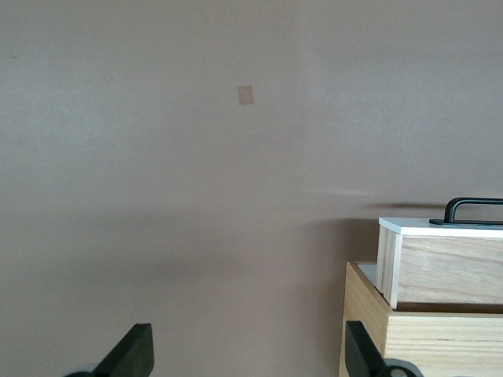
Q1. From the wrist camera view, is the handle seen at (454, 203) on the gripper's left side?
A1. Nope.

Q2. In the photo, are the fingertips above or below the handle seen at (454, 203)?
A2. Below.

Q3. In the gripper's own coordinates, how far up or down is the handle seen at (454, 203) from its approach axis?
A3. 4.3 centimeters up.

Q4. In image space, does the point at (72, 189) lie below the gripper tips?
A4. Nope.

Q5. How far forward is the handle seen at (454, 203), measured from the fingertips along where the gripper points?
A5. 24.1 centimeters.

